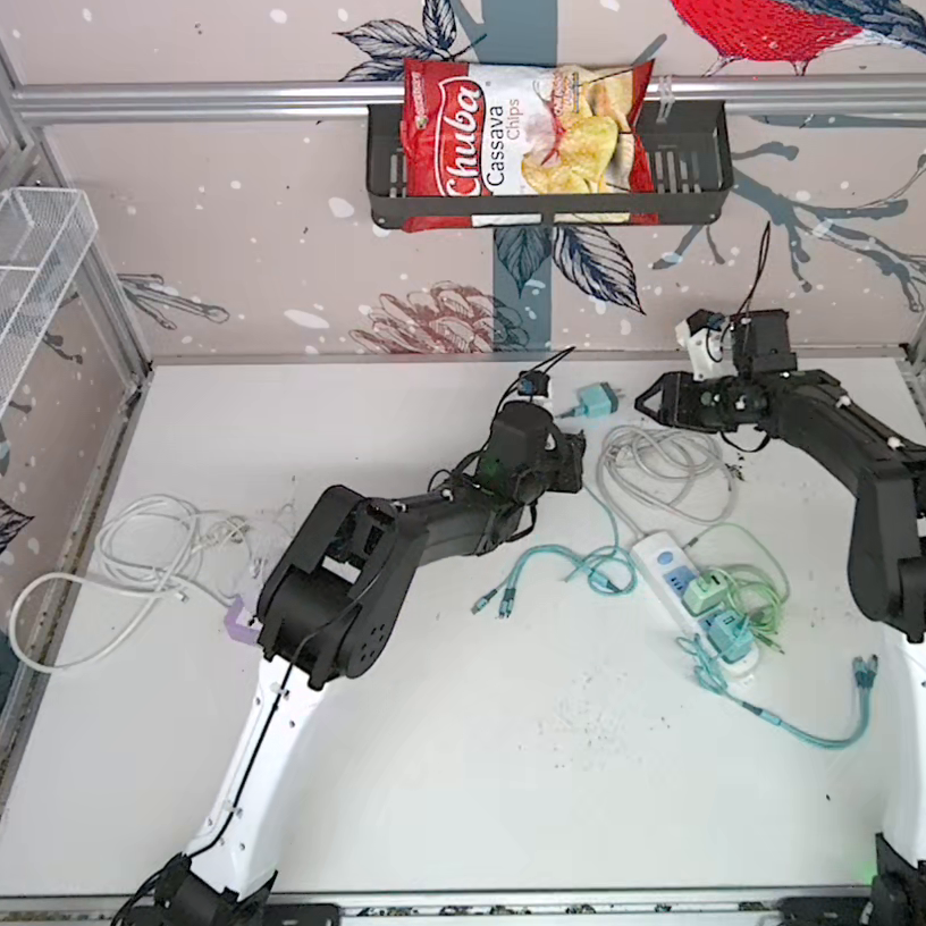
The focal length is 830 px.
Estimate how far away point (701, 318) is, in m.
1.016
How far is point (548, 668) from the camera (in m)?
0.931
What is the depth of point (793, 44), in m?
0.954
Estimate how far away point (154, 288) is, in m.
1.197
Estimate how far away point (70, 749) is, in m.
0.884
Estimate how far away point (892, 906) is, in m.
0.663
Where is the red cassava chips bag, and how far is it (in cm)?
(469, 128), 90.8 cm
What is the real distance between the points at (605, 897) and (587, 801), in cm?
8.9
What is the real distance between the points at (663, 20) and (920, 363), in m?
0.689
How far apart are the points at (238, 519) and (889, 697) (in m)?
0.751
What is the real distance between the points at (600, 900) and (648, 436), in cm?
56.1
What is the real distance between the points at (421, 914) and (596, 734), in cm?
24.3
